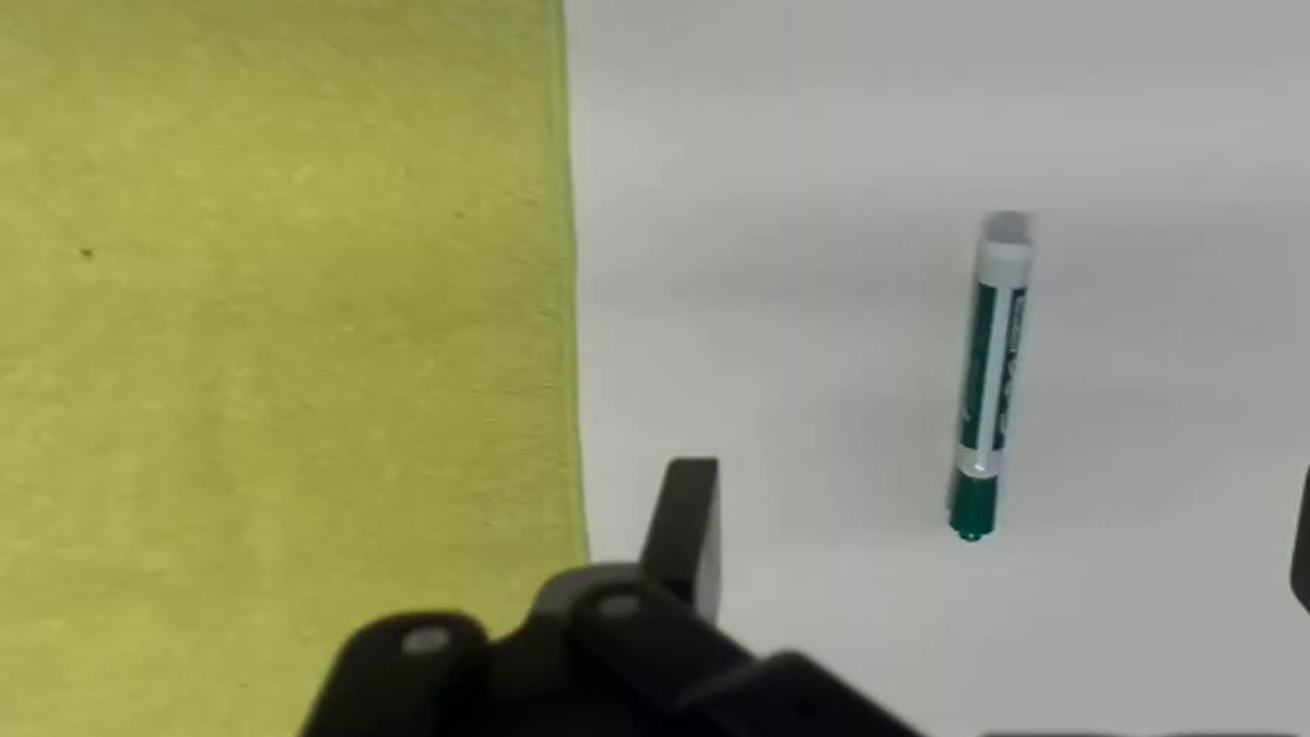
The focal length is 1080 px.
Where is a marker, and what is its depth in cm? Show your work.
Location: (990, 378)
Endpoints: (964, 539), (1010, 211)
Span in pixels = √((1010 − 964)² + (539 − 211)²) = 331 px
Physical span ≈ 13.4 cm
Depth = focal length × physical span ÷ span in pixels = 1080 × 13.4 ÷ 331 = 43.7 cm
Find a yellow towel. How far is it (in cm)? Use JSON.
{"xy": [226, 325], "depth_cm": 38.0}
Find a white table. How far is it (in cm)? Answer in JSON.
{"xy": [1232, 284], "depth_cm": 42.1}
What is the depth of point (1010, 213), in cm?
40.2
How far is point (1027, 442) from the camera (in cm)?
43.5
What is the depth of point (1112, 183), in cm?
40.2
